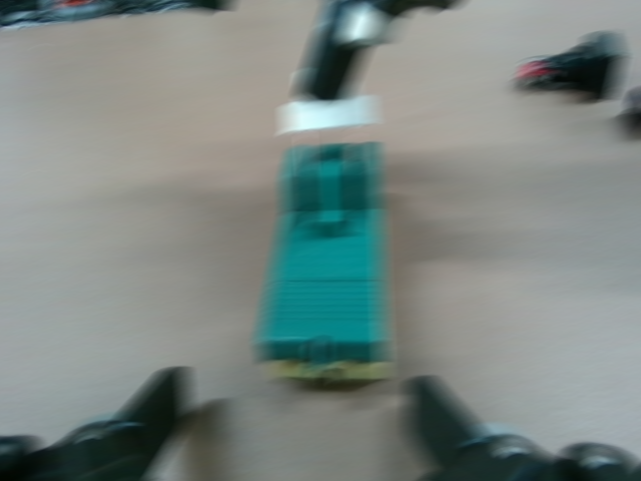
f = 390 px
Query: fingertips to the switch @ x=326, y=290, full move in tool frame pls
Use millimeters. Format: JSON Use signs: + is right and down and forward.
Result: {"right_mm": 11, "down_mm": -46, "forward_mm": -14}
